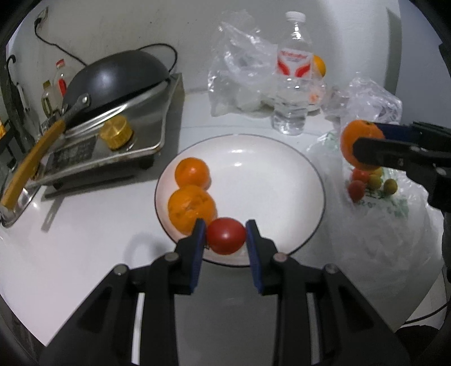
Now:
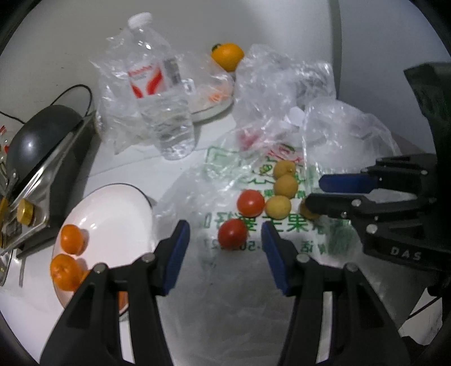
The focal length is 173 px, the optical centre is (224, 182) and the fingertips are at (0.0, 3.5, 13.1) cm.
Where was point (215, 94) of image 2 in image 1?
[317, 96]
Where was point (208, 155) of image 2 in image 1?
[328, 137]
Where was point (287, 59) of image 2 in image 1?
[379, 89]
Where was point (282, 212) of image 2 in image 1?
[377, 185]
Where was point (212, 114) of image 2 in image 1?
[311, 109]
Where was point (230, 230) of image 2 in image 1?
[357, 187]
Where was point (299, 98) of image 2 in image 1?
[379, 117]
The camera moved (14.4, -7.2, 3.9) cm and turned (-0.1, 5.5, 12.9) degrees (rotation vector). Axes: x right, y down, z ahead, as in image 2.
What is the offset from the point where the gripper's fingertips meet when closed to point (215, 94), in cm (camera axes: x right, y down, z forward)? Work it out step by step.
Same point in image 1: (317, 96)
Lens distortion: too large to triangulate
Depth ≈ 29.4 cm
Right of the camera ≈ -1.6 cm
Down from the camera ≈ -16.4 cm
Offset = (right, down, depth) - fingertips = (-1.6, -16.4, 29.4) - (0.0, 3.5, 13.1) = (-1.6, -19.9, 16.3) cm
Would the fingertips close on that exact spot? no
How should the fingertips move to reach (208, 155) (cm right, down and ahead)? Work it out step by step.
Same point in image 1: (328, 137)
Lens distortion: too large to triangulate
Depth ≈ 21.2 cm
Right of the camera = (x - centre x) · depth / focal length = (208 - 224) · 21.2 / 173 = -2.0 cm
Down from the camera = (y - centre y) · depth / focal length = (155 - 182) · 21.2 / 173 = -3.3 cm
Offset = (right, down, depth) - fingertips = (-2.0, -3.3, 21.2) - (0.0, 3.5, 13.1) = (-2.0, -6.8, 8.1) cm
Would the fingertips close on that exact spot? no
